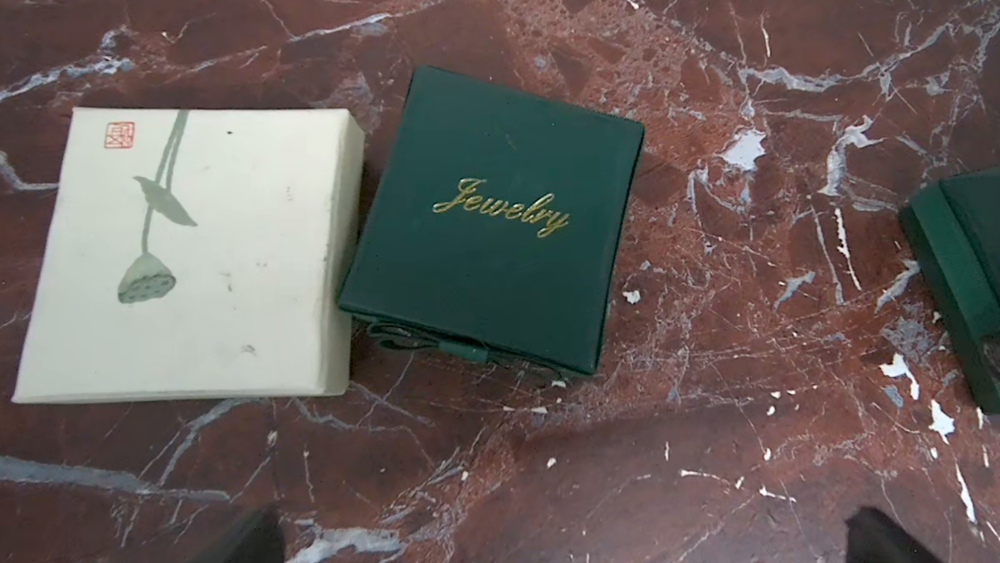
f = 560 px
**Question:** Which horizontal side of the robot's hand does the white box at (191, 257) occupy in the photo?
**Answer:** left

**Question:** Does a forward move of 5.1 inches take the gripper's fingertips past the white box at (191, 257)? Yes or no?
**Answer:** yes

